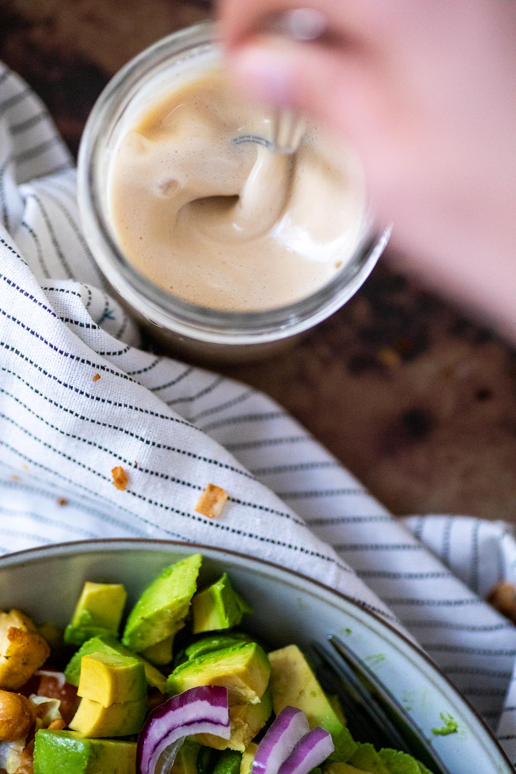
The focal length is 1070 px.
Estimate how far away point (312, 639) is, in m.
0.312
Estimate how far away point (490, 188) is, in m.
0.192
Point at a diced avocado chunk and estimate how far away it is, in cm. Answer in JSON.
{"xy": [307, 697], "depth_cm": 29.8}
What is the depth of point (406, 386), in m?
0.369
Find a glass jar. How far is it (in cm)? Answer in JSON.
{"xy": [136, 286], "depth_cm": 27.2}
